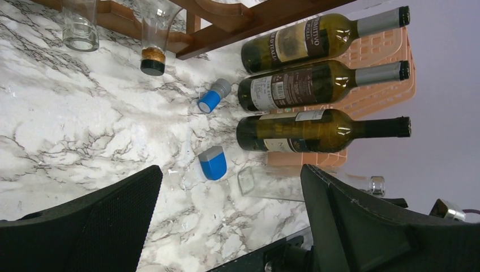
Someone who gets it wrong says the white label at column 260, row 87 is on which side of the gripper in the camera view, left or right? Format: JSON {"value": "left"}
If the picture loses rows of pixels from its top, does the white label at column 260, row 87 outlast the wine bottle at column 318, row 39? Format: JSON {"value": "yes"}
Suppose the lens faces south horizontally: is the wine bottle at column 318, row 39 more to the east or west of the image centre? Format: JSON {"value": "west"}
